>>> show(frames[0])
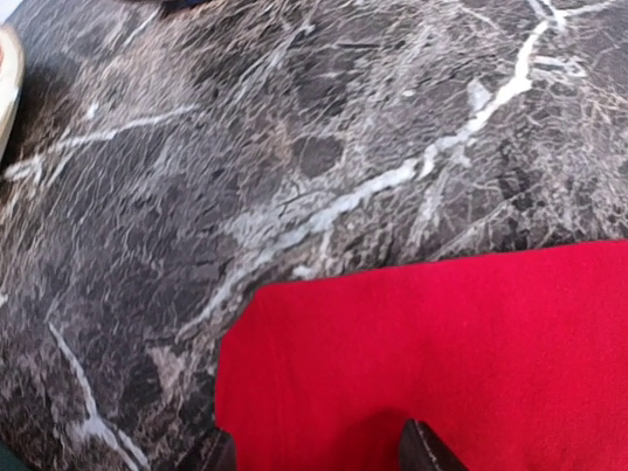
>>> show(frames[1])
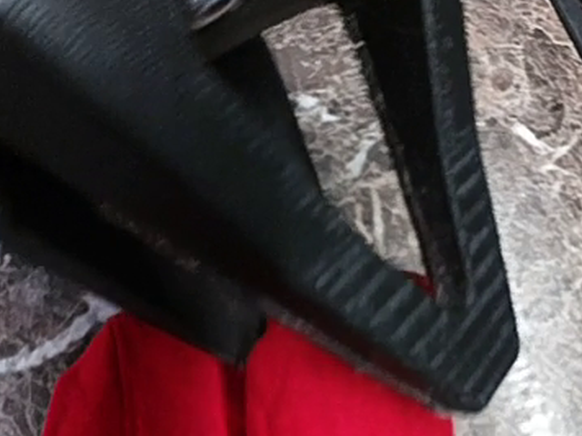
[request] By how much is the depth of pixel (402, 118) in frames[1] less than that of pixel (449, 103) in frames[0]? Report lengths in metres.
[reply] 0.052
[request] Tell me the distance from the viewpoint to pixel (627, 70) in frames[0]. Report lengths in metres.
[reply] 0.113
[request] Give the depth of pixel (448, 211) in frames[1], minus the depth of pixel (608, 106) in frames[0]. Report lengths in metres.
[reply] -0.039
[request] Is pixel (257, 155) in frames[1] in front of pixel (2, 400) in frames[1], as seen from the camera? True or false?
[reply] true
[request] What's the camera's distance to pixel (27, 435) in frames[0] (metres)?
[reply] 0.124
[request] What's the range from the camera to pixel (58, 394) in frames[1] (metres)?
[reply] 0.113
